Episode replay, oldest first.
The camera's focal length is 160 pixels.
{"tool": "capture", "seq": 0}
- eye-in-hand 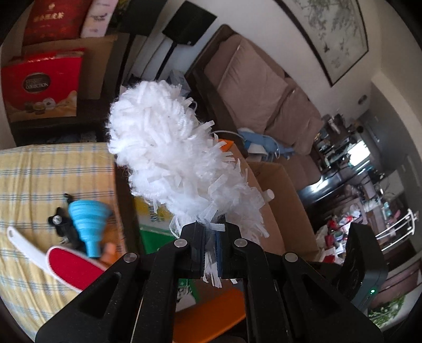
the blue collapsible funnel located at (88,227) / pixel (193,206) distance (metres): 0.15
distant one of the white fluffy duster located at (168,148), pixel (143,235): pixel (143,235)
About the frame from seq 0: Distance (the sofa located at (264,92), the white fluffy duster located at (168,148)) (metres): 0.96
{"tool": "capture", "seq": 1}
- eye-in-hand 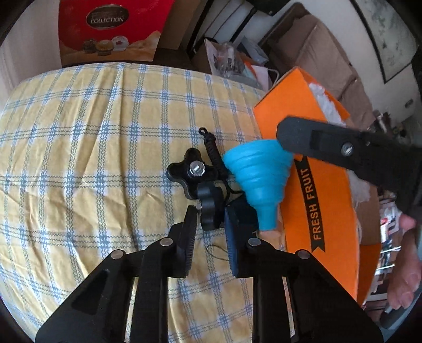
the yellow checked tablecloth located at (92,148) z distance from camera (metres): 0.11
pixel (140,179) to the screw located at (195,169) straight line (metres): 0.05
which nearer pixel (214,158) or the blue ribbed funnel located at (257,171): blue ribbed funnel located at (257,171)
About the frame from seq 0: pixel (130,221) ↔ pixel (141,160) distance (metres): 0.10
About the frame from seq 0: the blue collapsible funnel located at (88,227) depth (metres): 0.16
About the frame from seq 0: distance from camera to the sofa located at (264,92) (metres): 0.88
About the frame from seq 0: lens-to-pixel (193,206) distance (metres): 0.12
